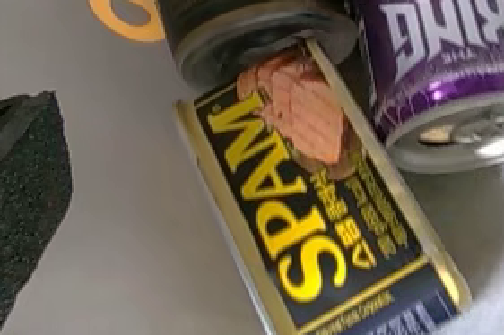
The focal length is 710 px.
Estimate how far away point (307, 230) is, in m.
0.19
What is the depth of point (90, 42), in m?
0.27
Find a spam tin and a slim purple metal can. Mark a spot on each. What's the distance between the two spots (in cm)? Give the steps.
Spam tin: pixel (348, 274), depth: about 18.5 cm
Slim purple metal can: pixel (452, 29), depth: about 18.9 cm
Gap in the image plane: about 7.0 cm
Depth gap = 18.9 - 18.5 = 0.4 cm
Total distance = sqrt(gap in the image plane^2 + depth gap^2) = sqrt(7.0^2 + 0.4^2) = 7.0 cm
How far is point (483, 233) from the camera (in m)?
0.23
